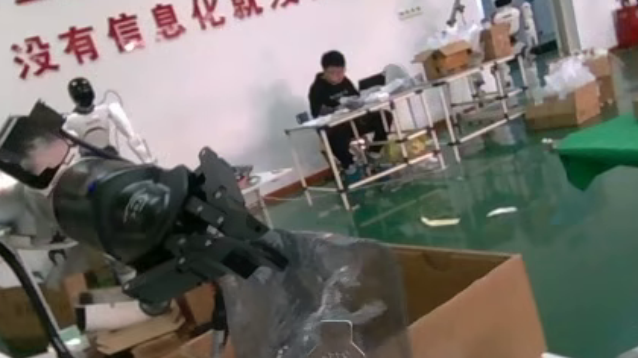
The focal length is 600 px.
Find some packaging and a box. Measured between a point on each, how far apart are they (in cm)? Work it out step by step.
Packaging: pixel (445, 59), depth ≈ 472.3 cm
Box: pixel (556, 113), depth ≈ 461.4 cm
Gap in the image plane ≈ 95.0 cm
Depth gap = 472.3 - 461.4 = 10.9 cm
Total distance = √(gap in the image plane² + depth gap²) = √(95.0² + 10.9²) = 95.6 cm
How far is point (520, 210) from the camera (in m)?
3.396
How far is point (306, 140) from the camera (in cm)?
553.2
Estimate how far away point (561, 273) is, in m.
2.496
